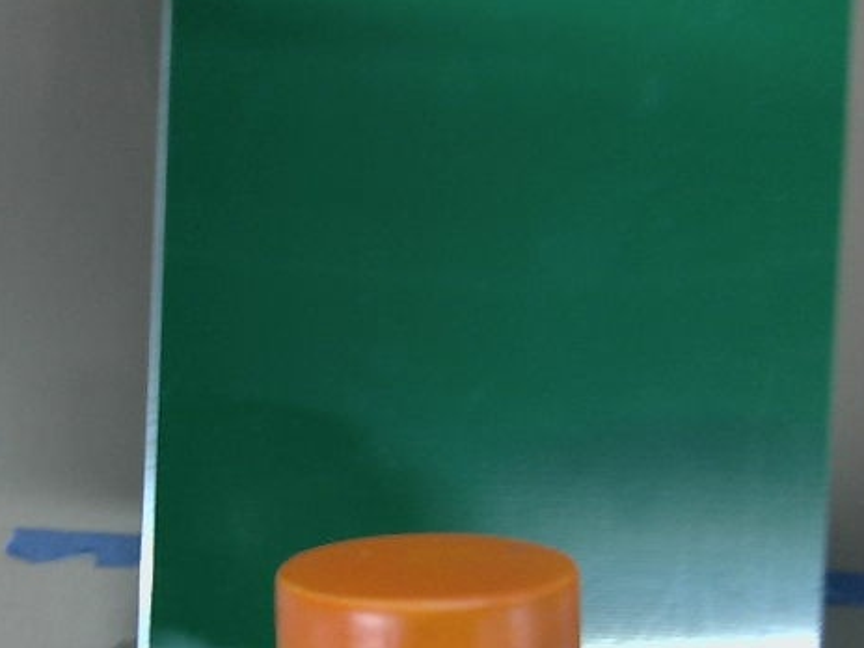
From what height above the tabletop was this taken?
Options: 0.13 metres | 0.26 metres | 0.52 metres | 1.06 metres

0.26 metres

